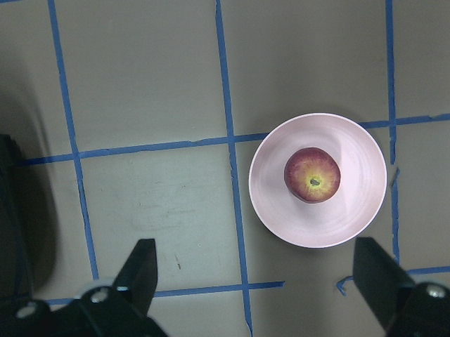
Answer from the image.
Suppose the lens faces north horizontally: is the wide pale pink plate seen at x=325, y=224 more to the east or west of the image centre?
1: east
2: west
1
If I flick the wide pale pink plate seen at x=325, y=224 sideways toward whichever left-or-right border of the image is closest, does it go right or left?
1: right
2: left
1
